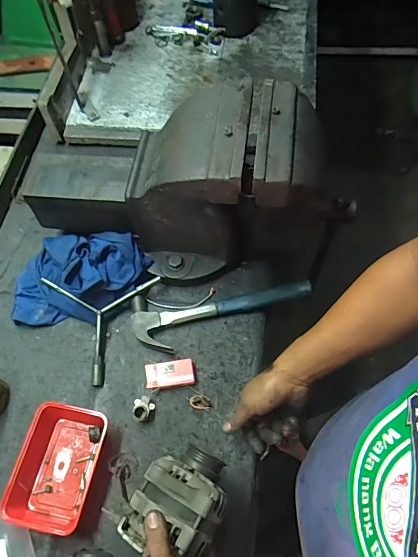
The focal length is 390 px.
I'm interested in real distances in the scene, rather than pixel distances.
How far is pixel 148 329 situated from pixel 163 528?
0.336 meters

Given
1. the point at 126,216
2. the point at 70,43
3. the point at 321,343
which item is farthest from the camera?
the point at 70,43

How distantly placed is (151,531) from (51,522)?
237 mm

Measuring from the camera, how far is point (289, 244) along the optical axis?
2.319 feet

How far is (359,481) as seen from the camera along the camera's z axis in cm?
31.8

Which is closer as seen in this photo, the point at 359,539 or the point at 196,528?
the point at 359,539

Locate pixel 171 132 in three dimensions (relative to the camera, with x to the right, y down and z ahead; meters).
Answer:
(-0.060, -0.227, 0.636)

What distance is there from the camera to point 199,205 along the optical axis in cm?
61.0

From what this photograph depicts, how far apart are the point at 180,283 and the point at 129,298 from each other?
0.336 feet

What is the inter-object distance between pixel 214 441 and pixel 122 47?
102.7 cm

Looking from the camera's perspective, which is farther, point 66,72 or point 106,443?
point 66,72

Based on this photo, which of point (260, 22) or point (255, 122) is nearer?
point (255, 122)

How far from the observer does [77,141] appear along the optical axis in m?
0.970

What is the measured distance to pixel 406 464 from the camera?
0.949 ft

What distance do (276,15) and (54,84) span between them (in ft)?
2.163

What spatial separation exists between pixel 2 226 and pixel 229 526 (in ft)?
2.432

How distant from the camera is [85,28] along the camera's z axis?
0.986 meters

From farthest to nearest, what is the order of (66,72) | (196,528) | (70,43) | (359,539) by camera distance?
(70,43) > (66,72) > (196,528) > (359,539)

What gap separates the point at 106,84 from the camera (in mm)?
1035

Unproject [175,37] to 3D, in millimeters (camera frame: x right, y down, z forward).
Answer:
(-91, -643, 1112)

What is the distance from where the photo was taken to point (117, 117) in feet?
3.192

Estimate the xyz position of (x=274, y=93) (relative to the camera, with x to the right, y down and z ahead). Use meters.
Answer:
(0.095, -0.270, 0.602)

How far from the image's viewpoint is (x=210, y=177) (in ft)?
1.766
